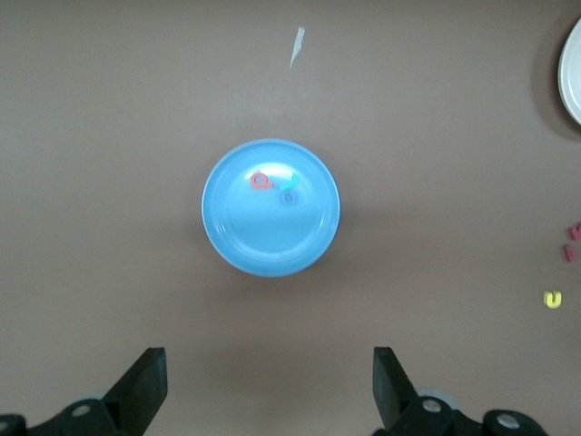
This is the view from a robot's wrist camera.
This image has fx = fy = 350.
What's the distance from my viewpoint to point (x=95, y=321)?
54.6 cm.
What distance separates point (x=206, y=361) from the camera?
56.3 cm.
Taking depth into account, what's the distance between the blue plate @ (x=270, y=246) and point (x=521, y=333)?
43.9 cm.
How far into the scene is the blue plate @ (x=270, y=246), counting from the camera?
53.0 cm.
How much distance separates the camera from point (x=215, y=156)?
51.0 cm.
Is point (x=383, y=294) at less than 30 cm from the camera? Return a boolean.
False
